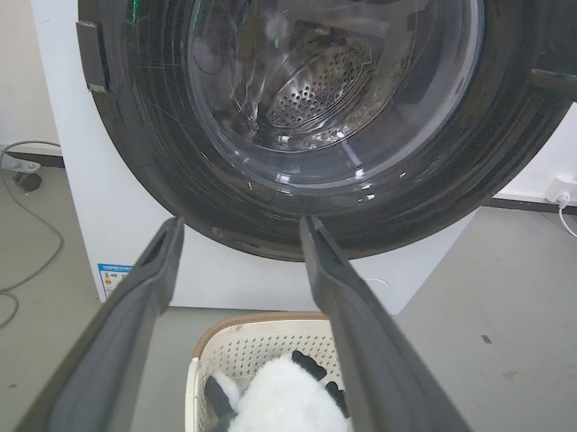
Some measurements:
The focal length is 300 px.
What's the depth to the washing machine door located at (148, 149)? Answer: 0.321 metres.
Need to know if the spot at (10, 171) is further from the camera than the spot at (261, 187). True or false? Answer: True.
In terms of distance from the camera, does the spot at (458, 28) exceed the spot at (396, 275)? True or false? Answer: False.
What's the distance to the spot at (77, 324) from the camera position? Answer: 0.509 metres.
